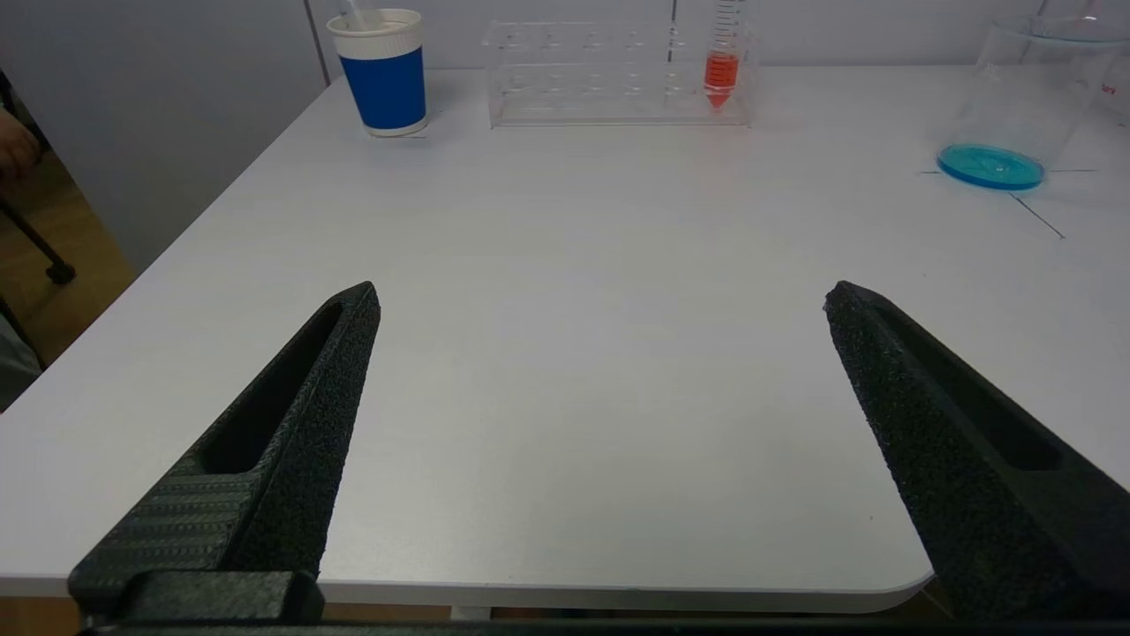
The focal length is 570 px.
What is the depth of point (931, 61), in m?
0.65
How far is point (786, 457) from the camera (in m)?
0.25
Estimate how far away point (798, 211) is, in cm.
39.8
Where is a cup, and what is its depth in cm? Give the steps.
Pixel: (378, 51)
Opposite edges: (345, 74), (422, 70)
Size in pixels = sqrt((422 - 345)**2 + (74 - 70)**2) = 77 px
Actual size ~ 6.5 cm
Depth = focal length * actual size / size in pixels = 570 * 6.5 / 77 = 48.1 cm
